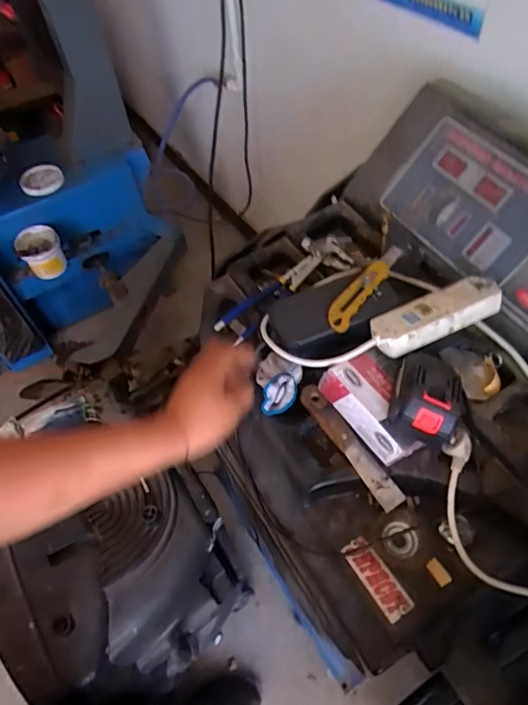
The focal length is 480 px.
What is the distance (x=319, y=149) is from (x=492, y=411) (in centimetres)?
119.6

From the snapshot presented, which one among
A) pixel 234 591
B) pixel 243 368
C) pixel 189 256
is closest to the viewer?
pixel 243 368

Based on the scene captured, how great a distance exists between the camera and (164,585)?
74.5 centimetres

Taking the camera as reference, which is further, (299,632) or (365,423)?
(299,632)

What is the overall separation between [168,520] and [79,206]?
3.984 feet

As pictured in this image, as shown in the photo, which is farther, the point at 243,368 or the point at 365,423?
the point at 365,423

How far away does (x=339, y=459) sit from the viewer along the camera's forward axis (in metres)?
0.67

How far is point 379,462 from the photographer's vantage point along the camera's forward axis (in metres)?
0.63

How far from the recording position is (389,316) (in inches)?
25.46

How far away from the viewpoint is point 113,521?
75.9cm

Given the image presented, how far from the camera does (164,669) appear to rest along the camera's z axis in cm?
92.9

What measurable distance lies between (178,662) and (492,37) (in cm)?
121.2

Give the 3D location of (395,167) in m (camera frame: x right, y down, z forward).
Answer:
(0.211, -0.298, 0.776)

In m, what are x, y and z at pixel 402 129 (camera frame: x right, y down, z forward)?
(0.220, -0.356, 0.770)

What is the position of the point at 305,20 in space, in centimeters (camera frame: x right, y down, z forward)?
(10.8, -85.3, 123.9)

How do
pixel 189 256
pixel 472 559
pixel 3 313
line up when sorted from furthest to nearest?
pixel 189 256, pixel 3 313, pixel 472 559

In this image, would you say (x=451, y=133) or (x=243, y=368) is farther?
(x=451, y=133)

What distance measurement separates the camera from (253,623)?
122.7 centimetres

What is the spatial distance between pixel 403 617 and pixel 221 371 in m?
0.37

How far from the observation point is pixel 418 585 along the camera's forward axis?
59.2cm

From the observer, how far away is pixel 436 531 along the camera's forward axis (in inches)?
23.92

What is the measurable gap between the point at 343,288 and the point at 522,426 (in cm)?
30.3

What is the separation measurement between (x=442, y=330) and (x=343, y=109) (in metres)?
1.08
